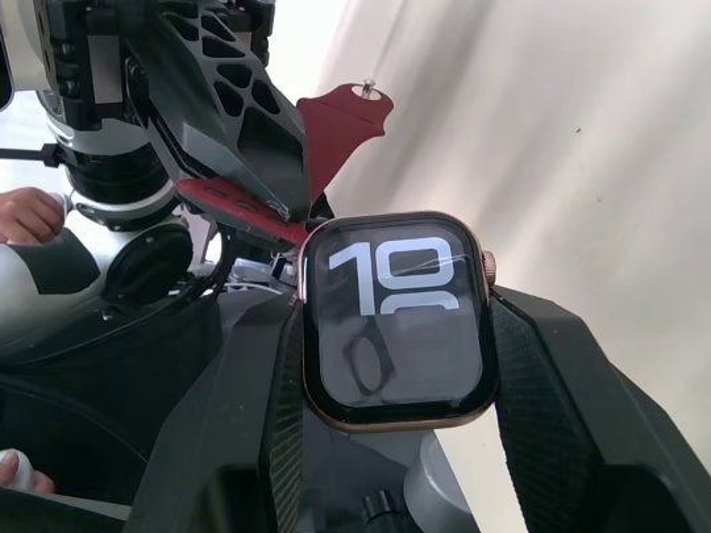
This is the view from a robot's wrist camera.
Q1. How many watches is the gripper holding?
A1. The gripper is holding one watch.

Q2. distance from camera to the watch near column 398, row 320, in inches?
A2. About 3.7 inches.

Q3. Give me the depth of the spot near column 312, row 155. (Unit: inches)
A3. About 4.4 inches.

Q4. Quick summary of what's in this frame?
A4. A dark gripper holds a strapless smartwatch with a rose-gold case in front of a pale surface, with robot arm hardware and part of a person's hand at the left.

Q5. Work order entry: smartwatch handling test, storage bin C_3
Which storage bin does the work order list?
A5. Bin C_3

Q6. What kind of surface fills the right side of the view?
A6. A plain, off-white surface

